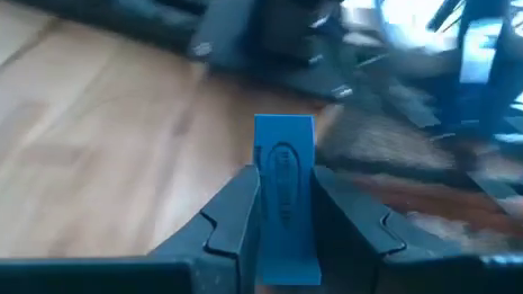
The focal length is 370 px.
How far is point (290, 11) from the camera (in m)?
0.260
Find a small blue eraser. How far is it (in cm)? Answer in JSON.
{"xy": [283, 148], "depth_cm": 10.0}
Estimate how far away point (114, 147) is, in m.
0.222
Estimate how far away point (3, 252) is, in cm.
16.8
